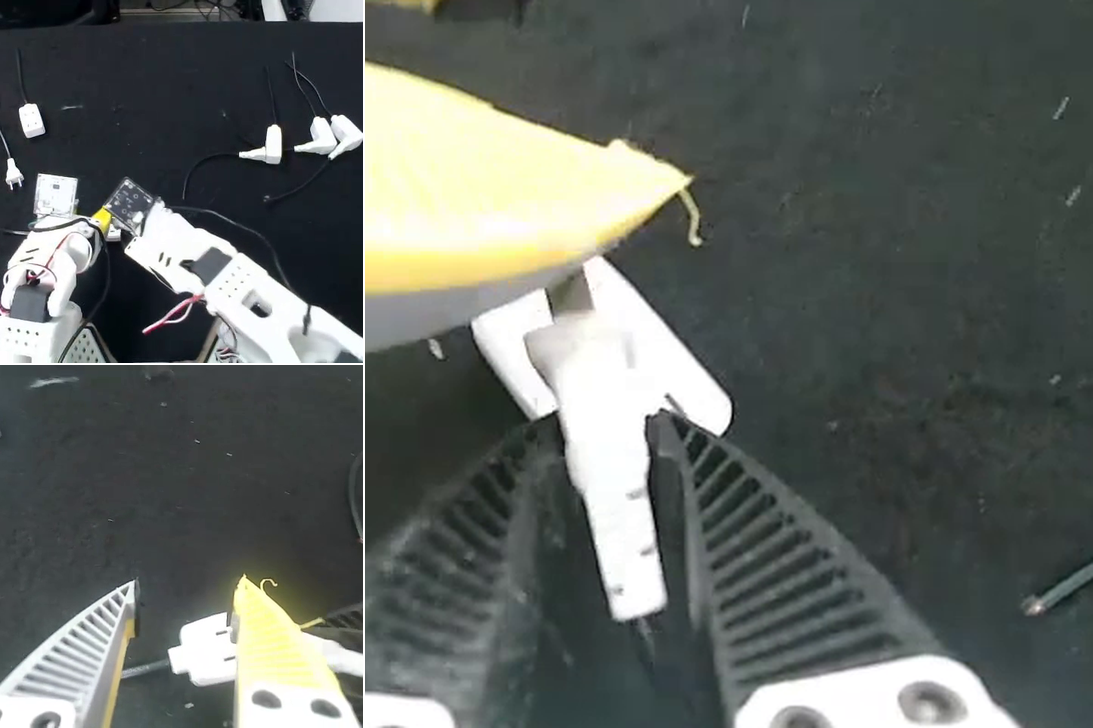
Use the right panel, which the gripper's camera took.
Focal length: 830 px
the plug at (617, 532) distance from viewpoint	115mm.
the spot at (980, 602)/the spot at (720, 506) farther from lens	The spot at (980, 602).
the spot at (1037, 672) depth estimate	177mm.
the spot at (908, 208) depth	196mm.
the spot at (406, 710) distance from lens	73mm.
sensor-to-spot at (424, 295) distance	78mm.
